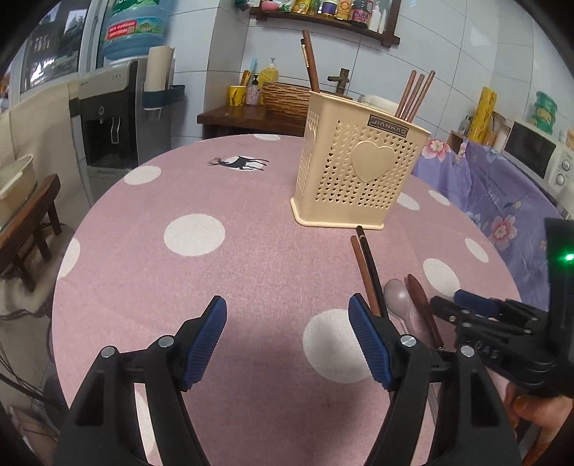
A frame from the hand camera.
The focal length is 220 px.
Find which of point (249, 225) and point (171, 112) lies farther from the camera. point (171, 112)
What distance is point (379, 133) from the camera at? No need to be exact. ~20 centimeters
From where the camera is, is point (237, 417) the more distant one compared to point (378, 232)? no
